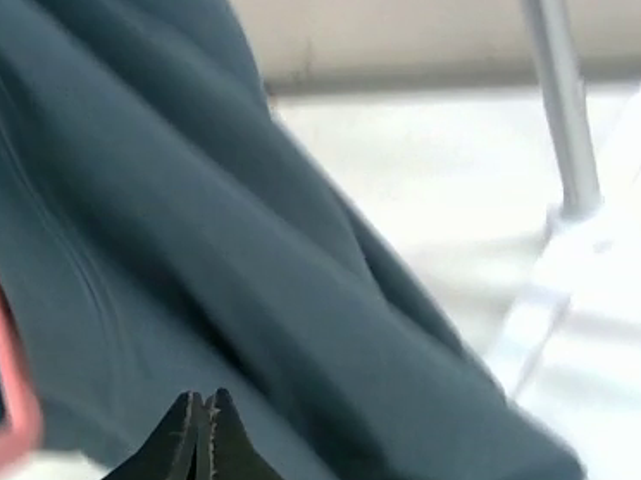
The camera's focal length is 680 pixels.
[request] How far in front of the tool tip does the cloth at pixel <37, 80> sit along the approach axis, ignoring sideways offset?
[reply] 68 mm along the approach axis.
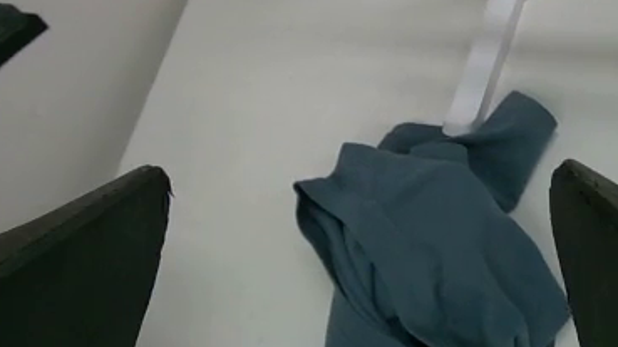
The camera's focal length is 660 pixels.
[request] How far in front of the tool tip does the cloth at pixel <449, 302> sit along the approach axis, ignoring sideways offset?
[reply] 116 mm along the approach axis.
